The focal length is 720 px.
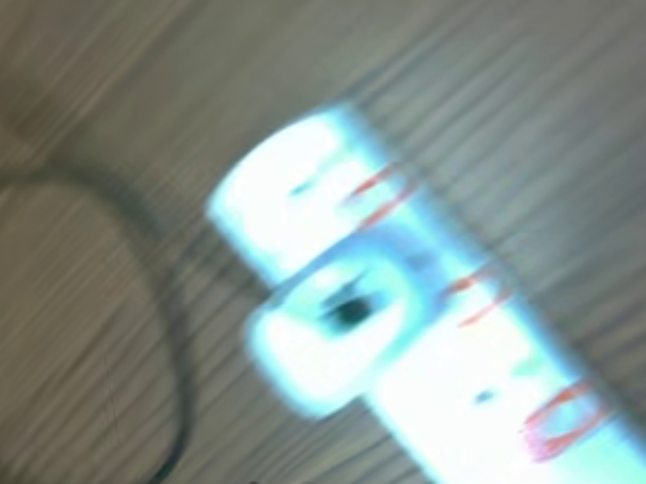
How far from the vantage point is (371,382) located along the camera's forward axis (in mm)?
292

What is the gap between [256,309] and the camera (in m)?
0.334

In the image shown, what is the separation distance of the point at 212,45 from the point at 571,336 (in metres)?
0.202

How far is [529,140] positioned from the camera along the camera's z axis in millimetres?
297

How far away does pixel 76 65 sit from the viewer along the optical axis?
1.188ft

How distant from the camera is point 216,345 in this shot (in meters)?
0.341

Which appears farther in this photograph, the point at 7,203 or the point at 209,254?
the point at 7,203

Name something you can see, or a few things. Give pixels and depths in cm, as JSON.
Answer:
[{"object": "blurred socket", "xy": [478, 378], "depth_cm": 27.6}]

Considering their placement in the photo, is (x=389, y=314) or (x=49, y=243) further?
(x=49, y=243)

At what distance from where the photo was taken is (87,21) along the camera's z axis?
36.0 cm

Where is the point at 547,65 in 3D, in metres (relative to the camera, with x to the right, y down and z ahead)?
(0.086, -0.068, 0.294)

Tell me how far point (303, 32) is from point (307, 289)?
0.125m

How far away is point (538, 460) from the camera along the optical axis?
27.1 cm

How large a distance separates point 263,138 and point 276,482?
16.0 cm

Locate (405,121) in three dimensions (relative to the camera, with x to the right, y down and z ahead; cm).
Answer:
(3.3, -5.1, 31.2)

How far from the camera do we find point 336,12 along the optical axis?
0.320m

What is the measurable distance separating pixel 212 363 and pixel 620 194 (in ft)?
0.622

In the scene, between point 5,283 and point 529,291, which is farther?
point 5,283
